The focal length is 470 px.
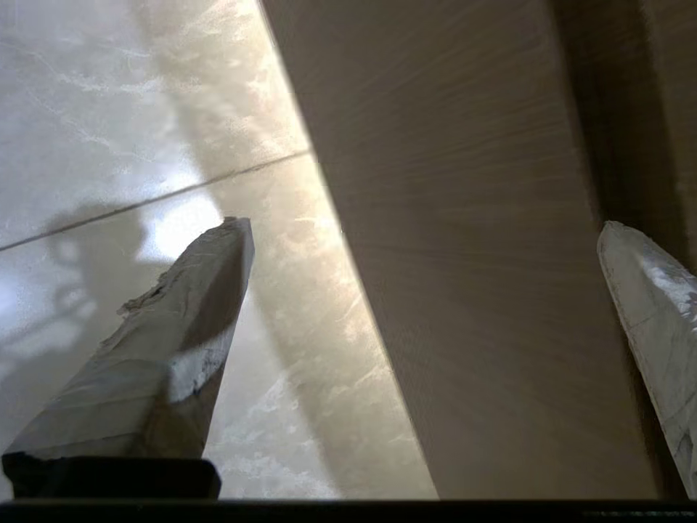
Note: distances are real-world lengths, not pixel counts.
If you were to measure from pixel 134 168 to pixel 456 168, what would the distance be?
16.10 inches

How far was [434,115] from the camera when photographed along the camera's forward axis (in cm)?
22.0

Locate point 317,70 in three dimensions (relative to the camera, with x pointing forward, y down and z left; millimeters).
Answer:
(316, -128, 20)

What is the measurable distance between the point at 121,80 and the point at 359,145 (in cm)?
33.6

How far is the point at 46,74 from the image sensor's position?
0.484 m

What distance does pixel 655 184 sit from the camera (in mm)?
132

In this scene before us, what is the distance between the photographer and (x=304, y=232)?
0.583 m

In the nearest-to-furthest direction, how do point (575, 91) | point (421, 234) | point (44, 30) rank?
point (575, 91) < point (421, 234) < point (44, 30)

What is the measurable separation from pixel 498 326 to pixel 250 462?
0.445 meters

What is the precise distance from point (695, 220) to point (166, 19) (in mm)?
548

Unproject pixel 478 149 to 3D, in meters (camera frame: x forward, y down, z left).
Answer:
(0.200, -0.049, -0.057)

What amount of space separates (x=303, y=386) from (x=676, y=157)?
52.9 centimetres

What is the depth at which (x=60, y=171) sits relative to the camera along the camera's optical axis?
493 millimetres

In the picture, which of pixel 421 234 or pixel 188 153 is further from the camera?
pixel 188 153

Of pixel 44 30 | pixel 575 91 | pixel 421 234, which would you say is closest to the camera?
pixel 575 91

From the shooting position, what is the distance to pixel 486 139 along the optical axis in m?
0.193

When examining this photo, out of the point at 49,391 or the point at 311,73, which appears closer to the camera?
the point at 311,73

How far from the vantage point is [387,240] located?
31.7 centimetres

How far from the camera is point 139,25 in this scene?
0.509m

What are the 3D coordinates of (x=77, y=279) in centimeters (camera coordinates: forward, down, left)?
(50.4, 1.8, 27.7)

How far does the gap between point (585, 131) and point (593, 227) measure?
0.110 ft

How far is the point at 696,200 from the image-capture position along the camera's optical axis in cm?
12.0
